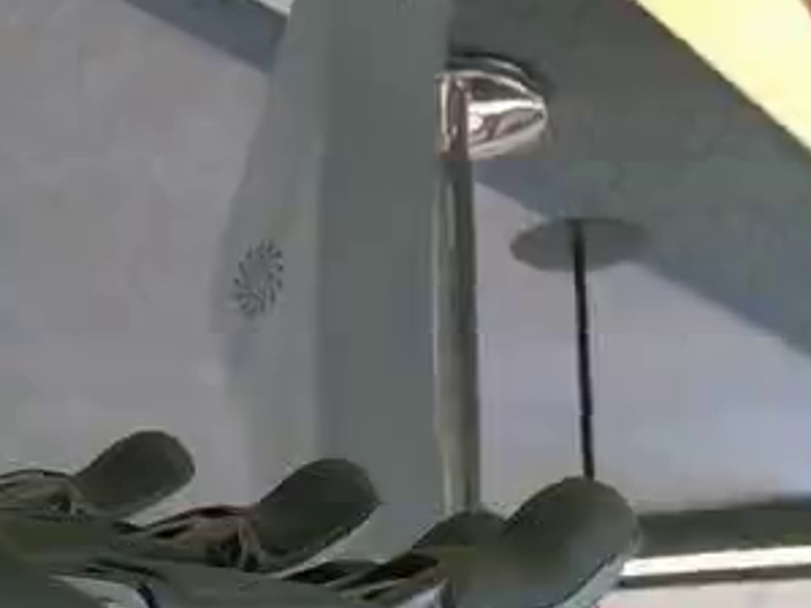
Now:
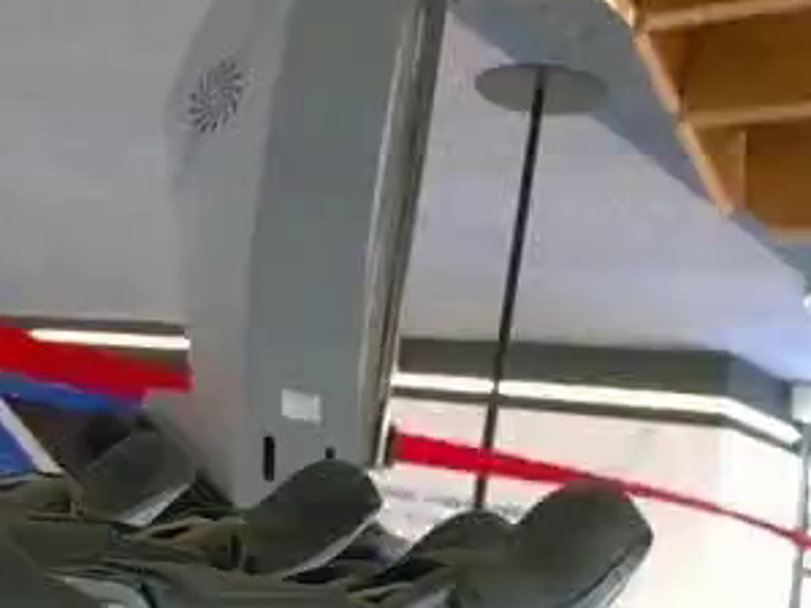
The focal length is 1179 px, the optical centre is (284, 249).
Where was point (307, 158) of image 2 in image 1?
[358, 326]
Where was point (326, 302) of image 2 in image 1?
[401, 472]
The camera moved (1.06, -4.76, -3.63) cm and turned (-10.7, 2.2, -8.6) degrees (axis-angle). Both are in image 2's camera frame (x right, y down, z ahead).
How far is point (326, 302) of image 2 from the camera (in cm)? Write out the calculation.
In image 1: (401, 472)
Lens distortion: small
Corrected for the turn = (401, 472) rotated by (10.7, -2.2, 8.6) degrees = (336, 261)
Shift in y = 261 − 302 = -41 px
Pixels from centre = 261 − 249 = 12 px
Depth = (focal length × move down − pixels from centre × move ahead) ÷ shift = (1179 × (-4.76) − 12 × (-3.63)) ÷ (-41) = (-5612.04 − (-43.56)) ÷ (-41) = -5568.48 ÷ (-41) = 135.8 cm
